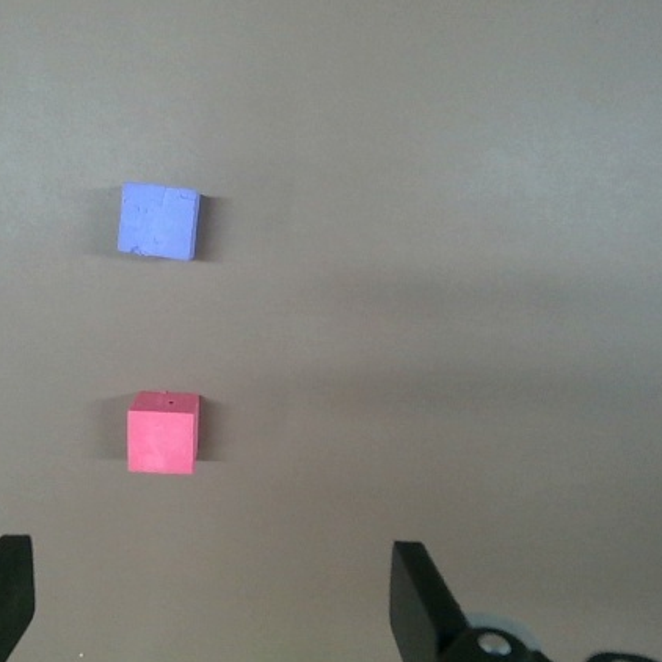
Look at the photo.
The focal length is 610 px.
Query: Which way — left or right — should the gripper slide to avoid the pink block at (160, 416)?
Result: right
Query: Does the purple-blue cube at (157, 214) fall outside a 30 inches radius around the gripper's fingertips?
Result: Nope
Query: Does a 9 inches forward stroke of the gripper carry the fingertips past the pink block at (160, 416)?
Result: Nope
